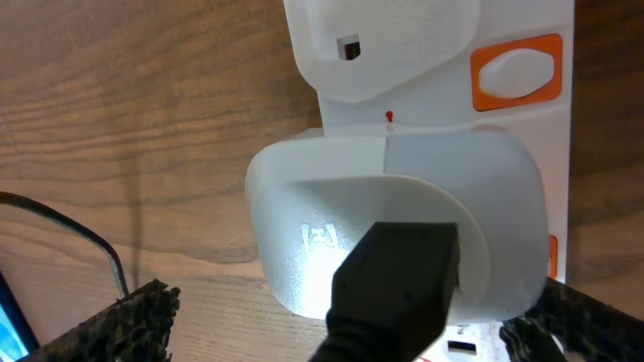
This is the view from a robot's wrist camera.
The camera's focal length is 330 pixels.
The gripper should point straight at the charger at (322, 202). How far must it move in each in-plane direction? I need it in cm. Leave out the unit. Use signs: + is right and down. [0.1, -3.8]
